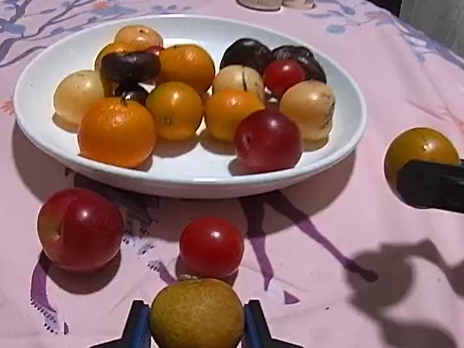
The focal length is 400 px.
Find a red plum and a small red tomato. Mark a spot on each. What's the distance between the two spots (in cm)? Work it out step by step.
Red plum: pixel (80, 230), depth ≈ 17.0 cm
Small red tomato: pixel (211, 247), depth ≈ 17.9 cm
Gap across the image ≈ 5.9 cm
Depth gap = 17.9 − 17.0 = 0.9 cm
Distance = √(gap across the image² + depth gap²) = √(5.9² + 0.9²) = 6.0 cm
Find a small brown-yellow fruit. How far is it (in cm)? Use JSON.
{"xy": [197, 321], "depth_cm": 10.7}
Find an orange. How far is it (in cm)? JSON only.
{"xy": [420, 151], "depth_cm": 14.8}
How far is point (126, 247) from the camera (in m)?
0.204
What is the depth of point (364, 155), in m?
0.274
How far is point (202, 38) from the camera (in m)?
0.363
